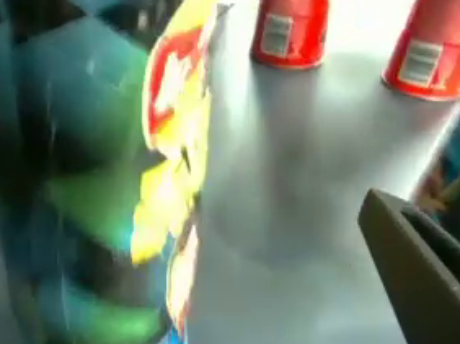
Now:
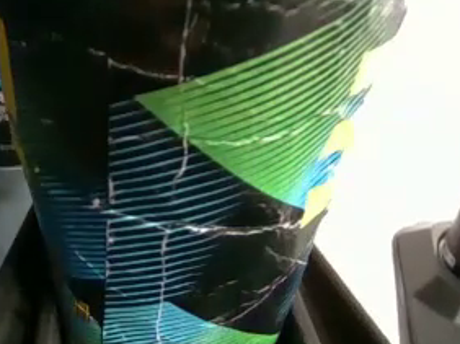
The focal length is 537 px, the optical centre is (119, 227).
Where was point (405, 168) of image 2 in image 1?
out of view
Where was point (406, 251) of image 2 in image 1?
out of view
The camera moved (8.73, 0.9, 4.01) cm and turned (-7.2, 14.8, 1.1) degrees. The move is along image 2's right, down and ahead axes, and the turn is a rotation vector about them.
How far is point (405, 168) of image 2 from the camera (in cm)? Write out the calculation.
In image 1: out of view, so can't triangulate
Estimated depth ≈ 53.5 cm
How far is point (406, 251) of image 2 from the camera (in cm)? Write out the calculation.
In image 1: out of view, so can't triangulate
Estimated depth ≈ 46.7 cm
